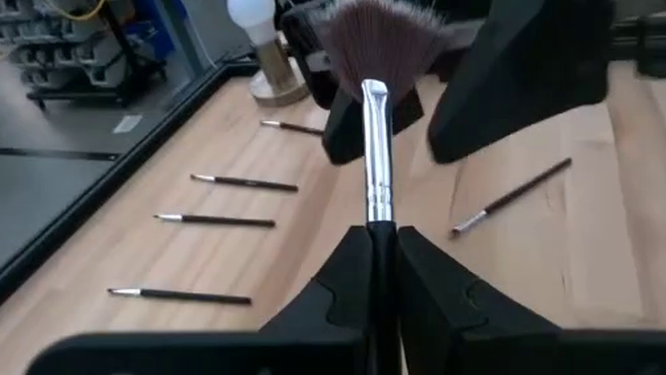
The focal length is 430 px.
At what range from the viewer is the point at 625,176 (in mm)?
355

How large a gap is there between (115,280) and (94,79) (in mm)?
2897

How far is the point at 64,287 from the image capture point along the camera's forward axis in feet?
1.333

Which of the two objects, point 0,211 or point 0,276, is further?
point 0,211

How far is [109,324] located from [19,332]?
0.087 meters

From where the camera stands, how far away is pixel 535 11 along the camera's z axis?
125mm

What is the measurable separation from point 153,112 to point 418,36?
9.676 ft

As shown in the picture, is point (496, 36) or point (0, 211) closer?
point (496, 36)

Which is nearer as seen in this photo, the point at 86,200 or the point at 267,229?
the point at 267,229

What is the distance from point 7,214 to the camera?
2.246 metres

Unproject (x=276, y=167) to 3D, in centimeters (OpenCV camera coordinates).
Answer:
(-6.2, -2.3, 47.8)

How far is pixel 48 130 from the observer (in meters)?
2.937

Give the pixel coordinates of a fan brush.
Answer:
[378,160]

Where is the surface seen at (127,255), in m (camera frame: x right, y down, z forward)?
(-0.199, 0.066, 0.421)

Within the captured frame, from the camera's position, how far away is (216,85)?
26.51 inches

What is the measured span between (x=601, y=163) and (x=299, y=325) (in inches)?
15.73

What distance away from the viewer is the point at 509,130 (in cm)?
13.0

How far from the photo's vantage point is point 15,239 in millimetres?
2057
